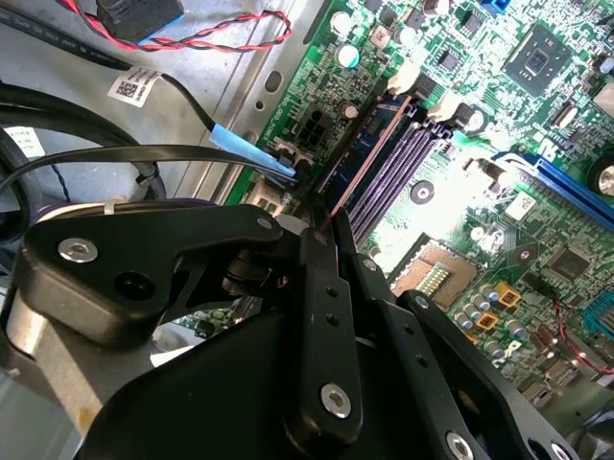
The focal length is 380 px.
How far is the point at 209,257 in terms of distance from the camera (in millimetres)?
95

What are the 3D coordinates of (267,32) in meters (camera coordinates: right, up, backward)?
(-0.016, 0.082, -0.156)

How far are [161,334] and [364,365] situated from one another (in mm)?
163

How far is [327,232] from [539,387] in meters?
0.221

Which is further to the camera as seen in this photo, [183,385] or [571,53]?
[571,53]

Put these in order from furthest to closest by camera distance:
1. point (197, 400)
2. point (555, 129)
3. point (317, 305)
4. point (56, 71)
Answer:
point (555, 129) → point (56, 71) → point (317, 305) → point (197, 400)

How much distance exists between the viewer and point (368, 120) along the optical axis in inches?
5.97

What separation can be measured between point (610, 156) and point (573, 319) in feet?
0.351

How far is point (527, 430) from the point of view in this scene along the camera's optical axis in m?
0.076

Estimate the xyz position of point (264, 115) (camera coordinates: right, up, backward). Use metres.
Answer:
(-0.018, 0.050, -0.167)

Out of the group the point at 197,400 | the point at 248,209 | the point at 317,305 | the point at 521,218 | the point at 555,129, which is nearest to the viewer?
the point at 197,400

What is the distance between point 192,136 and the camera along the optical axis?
173mm

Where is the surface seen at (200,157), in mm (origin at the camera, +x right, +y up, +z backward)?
(-36, 24, -128)

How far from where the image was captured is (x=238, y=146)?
0.481ft

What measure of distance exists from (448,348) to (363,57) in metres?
0.115

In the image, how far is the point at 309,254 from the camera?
4.34 inches

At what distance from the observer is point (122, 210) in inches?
4.43

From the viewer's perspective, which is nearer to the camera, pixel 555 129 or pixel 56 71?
pixel 56 71

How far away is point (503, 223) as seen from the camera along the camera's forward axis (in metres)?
0.197

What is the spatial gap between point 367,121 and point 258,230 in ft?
0.242

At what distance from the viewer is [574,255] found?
209 millimetres

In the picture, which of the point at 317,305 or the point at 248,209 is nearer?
the point at 317,305

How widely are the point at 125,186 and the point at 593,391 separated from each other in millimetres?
284
